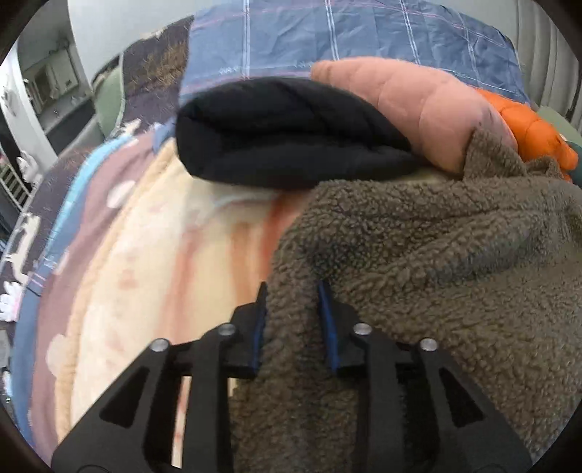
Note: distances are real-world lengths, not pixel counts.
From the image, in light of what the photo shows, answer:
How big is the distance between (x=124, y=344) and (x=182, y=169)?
0.26 meters

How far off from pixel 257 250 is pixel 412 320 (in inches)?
4.50

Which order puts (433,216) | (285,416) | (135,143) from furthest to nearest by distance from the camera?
(135,143), (433,216), (285,416)

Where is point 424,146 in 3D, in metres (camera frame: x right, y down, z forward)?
(0.127, -0.080, 0.175)

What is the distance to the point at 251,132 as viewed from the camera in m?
0.16

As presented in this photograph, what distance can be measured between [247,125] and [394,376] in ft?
0.56

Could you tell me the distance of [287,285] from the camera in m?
0.10

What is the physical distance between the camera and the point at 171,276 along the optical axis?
0.544 feet

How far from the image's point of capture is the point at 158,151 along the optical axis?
15.39 inches

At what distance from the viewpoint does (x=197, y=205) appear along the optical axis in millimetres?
220

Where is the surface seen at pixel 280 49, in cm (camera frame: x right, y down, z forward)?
(-3.3, -62.2, 58.1)

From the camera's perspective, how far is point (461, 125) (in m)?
0.14

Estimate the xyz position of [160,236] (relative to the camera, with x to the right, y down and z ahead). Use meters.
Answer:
(-0.136, 0.006, 0.207)

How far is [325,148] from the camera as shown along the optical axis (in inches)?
6.73

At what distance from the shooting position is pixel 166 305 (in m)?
0.15

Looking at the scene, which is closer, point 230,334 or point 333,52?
point 230,334

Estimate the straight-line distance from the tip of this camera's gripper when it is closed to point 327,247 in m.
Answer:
0.04

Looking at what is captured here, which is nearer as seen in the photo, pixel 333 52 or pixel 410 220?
pixel 410 220

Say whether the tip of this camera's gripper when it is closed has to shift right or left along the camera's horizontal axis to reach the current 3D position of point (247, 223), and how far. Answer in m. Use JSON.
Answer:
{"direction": "left", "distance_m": 0.035}

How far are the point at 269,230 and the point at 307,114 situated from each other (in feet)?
0.32

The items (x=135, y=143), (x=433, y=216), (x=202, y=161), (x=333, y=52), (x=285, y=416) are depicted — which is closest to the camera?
(x=285, y=416)

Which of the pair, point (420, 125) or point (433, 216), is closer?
point (433, 216)

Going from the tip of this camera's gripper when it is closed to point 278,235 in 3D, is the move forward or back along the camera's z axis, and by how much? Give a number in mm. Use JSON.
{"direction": "forward", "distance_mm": 37}

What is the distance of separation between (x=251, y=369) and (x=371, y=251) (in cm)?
8.4

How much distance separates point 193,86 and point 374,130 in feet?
2.35

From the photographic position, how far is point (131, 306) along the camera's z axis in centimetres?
15.8

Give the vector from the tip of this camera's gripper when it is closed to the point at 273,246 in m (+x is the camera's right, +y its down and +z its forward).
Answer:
(-0.012, -0.023, 0.032)
